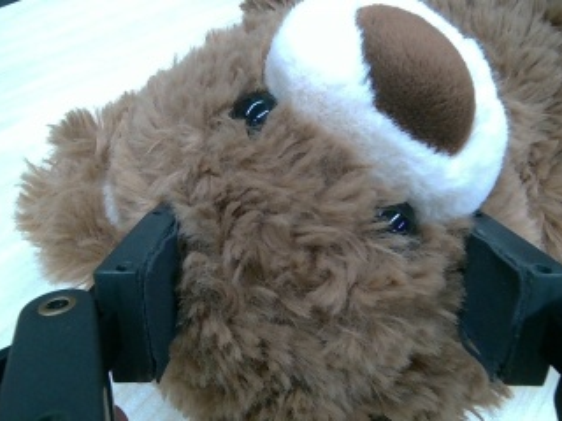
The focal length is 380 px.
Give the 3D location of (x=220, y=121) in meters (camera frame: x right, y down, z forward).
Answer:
(-0.013, -0.019, 0.080)

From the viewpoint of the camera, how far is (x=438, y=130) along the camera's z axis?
0.233ft

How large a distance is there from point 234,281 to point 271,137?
0.030m

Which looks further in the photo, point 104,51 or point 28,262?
point 104,51

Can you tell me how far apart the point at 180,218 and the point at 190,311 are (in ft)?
0.063

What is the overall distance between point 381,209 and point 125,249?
0.166 ft

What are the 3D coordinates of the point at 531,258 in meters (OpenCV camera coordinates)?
(0.046, 0.009, 0.069)

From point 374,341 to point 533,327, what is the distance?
2.8 cm

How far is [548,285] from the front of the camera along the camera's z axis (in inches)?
2.54

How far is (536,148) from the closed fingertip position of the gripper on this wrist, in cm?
8.8

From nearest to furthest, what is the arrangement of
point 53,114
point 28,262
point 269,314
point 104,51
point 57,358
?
point 57,358 → point 269,314 → point 28,262 → point 53,114 → point 104,51

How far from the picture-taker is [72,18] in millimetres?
276

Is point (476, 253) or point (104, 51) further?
point (104, 51)

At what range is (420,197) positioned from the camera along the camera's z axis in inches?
2.99

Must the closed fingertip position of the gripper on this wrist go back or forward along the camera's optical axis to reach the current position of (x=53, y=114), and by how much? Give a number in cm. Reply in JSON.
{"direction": "forward", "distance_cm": 10.8}

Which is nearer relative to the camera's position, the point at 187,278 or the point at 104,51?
the point at 187,278

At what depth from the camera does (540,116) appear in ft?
0.438

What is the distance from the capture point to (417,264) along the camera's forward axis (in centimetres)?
7.8

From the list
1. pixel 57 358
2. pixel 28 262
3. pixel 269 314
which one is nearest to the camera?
pixel 57 358

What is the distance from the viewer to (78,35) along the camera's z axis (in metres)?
0.265

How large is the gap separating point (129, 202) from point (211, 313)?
31mm

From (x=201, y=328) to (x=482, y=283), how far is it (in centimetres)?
5.7

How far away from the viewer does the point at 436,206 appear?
3.02 inches

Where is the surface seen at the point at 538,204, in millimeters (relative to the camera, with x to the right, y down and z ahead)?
(90, -2, 132)

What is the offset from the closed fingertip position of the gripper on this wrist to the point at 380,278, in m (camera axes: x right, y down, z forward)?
(0.011, 0.006, -0.038)

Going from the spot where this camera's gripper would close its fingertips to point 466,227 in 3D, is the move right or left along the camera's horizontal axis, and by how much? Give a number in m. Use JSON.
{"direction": "right", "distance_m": 0.030}

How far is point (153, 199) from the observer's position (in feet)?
0.266
